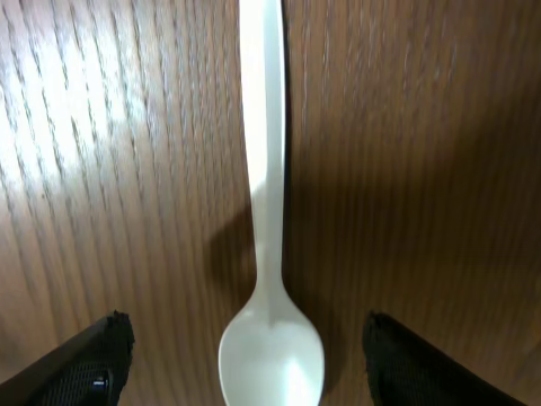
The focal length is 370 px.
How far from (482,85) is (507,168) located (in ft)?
0.086

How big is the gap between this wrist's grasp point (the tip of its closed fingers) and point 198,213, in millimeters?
41

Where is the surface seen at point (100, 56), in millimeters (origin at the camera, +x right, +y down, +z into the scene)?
(-47, -41, 98)

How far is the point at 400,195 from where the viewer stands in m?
0.114

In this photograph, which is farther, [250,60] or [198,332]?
[198,332]

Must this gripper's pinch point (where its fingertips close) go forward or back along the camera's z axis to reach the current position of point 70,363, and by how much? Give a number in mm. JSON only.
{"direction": "back", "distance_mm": 31}

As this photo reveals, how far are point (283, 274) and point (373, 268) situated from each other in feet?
0.099

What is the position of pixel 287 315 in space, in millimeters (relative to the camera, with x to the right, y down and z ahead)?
(6, 39, 129)

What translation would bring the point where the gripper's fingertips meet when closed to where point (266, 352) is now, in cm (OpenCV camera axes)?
(0.7, 2.0, 3.6)

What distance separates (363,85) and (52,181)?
0.100 meters

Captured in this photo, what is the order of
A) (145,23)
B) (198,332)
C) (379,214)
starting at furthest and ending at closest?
1. (198,332)
2. (379,214)
3. (145,23)

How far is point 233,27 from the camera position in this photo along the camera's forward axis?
3.72 inches

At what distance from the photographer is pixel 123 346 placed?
9.0 cm

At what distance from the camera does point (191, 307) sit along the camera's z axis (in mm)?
133

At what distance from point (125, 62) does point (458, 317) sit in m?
0.136

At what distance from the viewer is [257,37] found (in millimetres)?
95

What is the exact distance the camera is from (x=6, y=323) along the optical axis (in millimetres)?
139

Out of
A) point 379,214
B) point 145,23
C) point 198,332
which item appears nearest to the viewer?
point 145,23

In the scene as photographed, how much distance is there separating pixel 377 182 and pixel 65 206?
0.100 meters

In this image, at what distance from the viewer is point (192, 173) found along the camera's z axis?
0.366 ft

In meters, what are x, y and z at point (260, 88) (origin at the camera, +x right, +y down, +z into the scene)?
(-0.003, -0.031, 0.101)

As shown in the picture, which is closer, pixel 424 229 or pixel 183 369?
pixel 424 229

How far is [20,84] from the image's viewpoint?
0.331 feet

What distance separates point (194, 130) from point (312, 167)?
0.037 meters

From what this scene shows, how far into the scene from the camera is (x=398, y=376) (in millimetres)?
77

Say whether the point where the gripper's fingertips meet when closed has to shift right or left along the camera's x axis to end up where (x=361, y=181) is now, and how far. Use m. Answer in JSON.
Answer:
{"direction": "right", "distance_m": 0.035}
